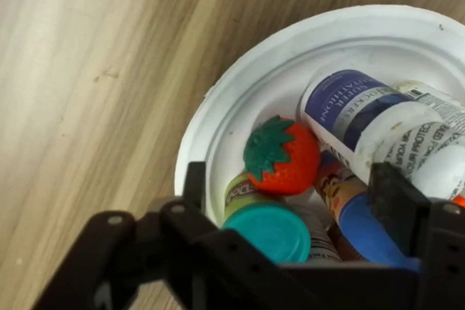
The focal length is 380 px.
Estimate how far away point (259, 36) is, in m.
0.21
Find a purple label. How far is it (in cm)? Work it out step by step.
Location: (351, 97)
Opposite edges: (331, 133), (375, 79)
Apparent size = √((375 - 331)² + (133 - 79)²) = 70 px
True size ≈ 3.7 cm
Depth = focal length · true size / apparent size = 380 · 3.7 / 70 = 20.1 cm
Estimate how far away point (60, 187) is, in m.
0.24
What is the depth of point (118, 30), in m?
0.20
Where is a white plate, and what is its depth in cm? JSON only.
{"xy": [399, 42], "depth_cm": 20.7}
